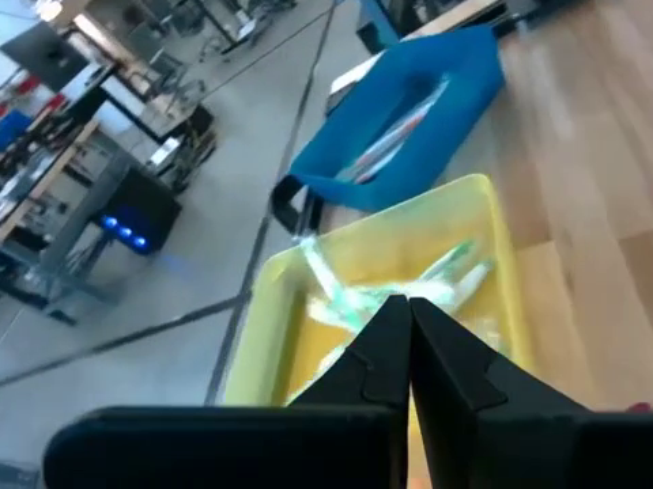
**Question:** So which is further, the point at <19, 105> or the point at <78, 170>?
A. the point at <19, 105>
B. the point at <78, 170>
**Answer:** A

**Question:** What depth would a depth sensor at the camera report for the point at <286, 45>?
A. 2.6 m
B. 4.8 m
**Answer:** B

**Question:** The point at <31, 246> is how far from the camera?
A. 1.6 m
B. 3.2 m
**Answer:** B

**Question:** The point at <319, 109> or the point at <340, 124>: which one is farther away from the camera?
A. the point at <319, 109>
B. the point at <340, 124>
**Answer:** A

